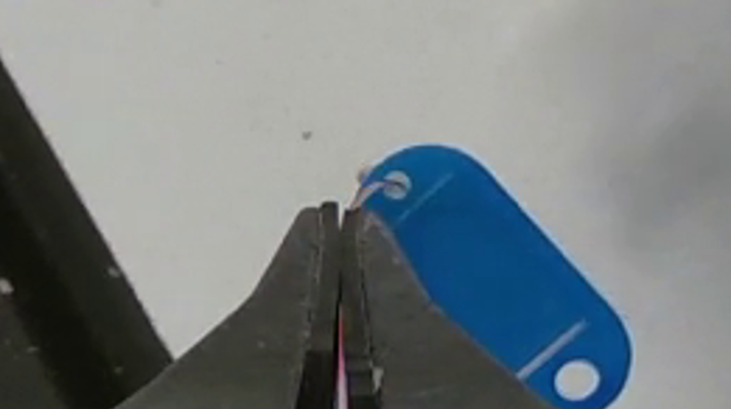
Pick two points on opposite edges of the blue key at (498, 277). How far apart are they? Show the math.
Physical span ~ 4.6 cm
Edge pixels: (390, 158), (612, 403)
Apparent span = sqrt((612 - 390)**2 + (403 - 158)**2) = 331 px
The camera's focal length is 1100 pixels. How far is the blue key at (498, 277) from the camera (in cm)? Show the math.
Distance from the camera = focal length * physical span / apparent span = 1100 * 4.6 / 331 = 15.3 cm
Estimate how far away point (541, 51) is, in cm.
23.0
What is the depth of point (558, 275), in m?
0.155
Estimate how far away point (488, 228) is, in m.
0.154
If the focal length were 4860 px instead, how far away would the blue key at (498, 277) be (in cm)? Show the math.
Distance from the camera = focal length * physical span / apparent span = 4860 * 4.6 / 331 = 67.5 cm
